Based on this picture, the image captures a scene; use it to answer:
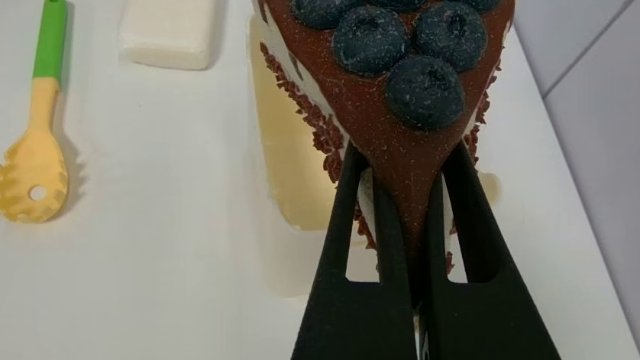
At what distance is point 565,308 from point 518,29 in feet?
0.823

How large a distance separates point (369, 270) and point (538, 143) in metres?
0.182

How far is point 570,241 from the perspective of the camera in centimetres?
35.0

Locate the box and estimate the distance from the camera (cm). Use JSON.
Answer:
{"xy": [291, 160], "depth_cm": 33.1}

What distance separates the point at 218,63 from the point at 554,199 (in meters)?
0.271

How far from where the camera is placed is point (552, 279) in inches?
13.23

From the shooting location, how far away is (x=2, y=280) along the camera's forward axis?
0.925 ft

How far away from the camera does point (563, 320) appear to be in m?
0.324

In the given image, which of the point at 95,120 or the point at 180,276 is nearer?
the point at 180,276

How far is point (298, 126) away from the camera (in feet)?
1.128

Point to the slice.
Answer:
(398,47)

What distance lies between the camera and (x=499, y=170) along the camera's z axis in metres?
0.366

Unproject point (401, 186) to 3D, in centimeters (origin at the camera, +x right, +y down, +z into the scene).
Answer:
(1.7, 0.1, 10.2)

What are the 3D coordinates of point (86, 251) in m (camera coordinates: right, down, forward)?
(-0.133, 0.041, 0.296)

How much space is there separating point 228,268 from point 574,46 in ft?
0.980

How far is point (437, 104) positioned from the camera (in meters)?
0.102

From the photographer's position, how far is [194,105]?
348 millimetres

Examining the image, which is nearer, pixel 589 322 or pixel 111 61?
pixel 589 322
